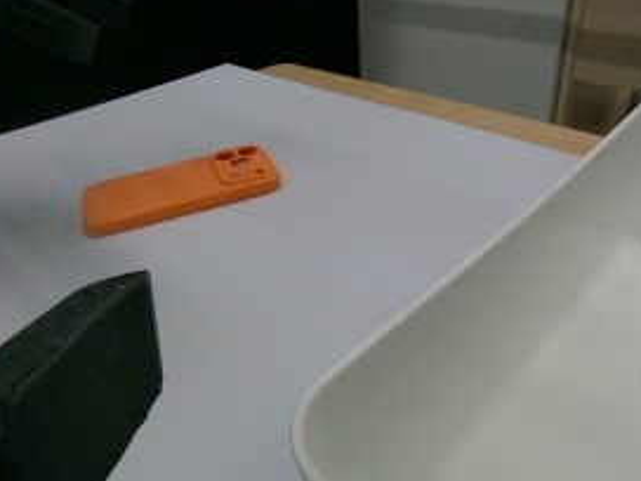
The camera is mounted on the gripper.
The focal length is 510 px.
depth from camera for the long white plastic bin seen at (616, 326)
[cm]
Approximately 24.8 cm
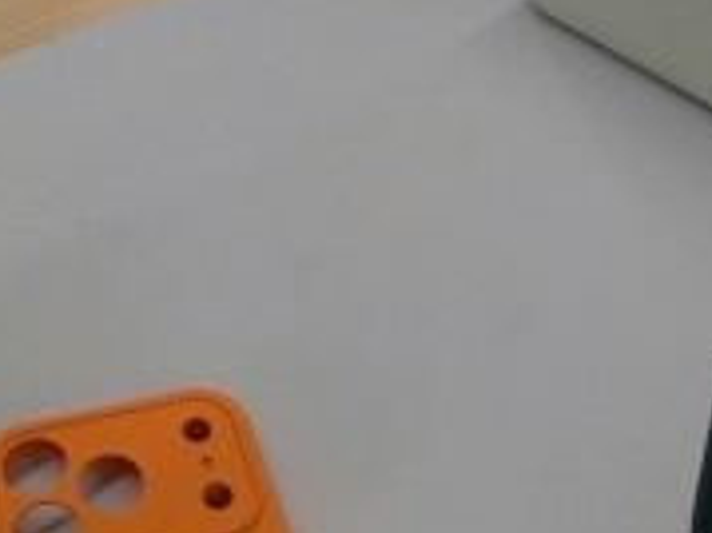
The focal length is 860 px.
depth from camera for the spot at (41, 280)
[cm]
Approximately 26.3 cm
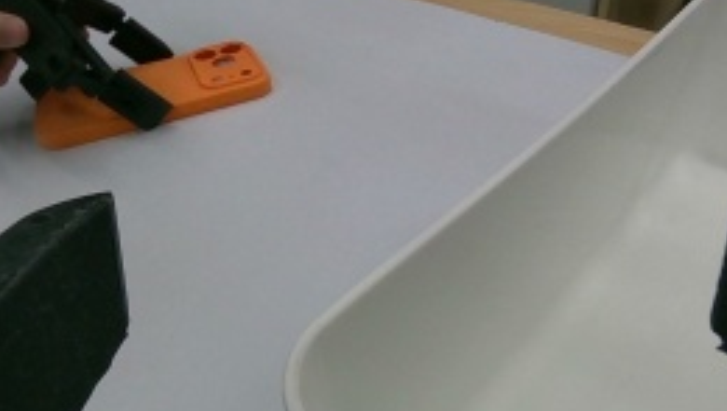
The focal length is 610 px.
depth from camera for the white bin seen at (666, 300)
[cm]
Approximately 24.4 cm
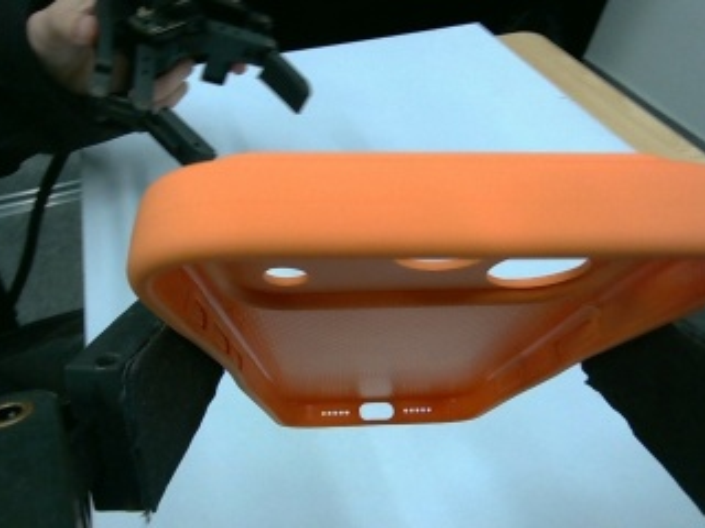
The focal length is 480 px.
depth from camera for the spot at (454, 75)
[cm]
Approximately 54.9 cm
